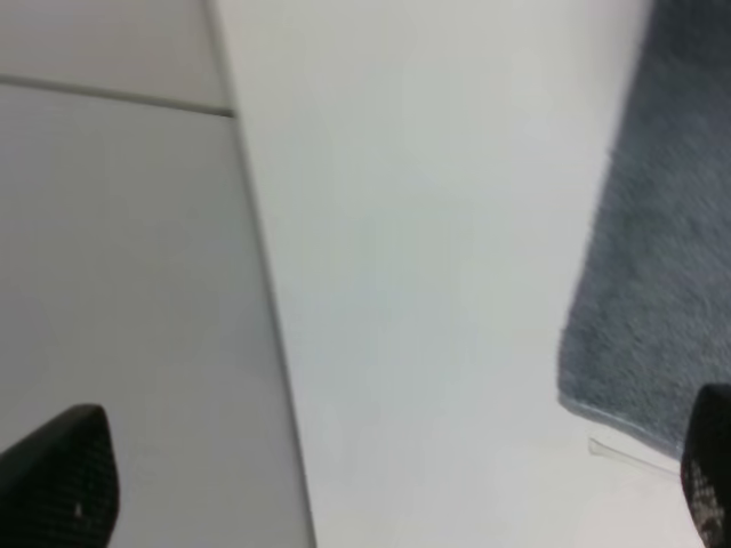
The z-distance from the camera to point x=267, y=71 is 13.6in.
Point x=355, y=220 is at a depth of 12.3in.
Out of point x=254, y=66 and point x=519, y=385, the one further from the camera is point x=254, y=66.
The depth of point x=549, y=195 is 9.5in.
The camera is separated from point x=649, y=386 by 8.8in.
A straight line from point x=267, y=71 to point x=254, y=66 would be 0.4in long.
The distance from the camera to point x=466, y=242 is 10.6in.
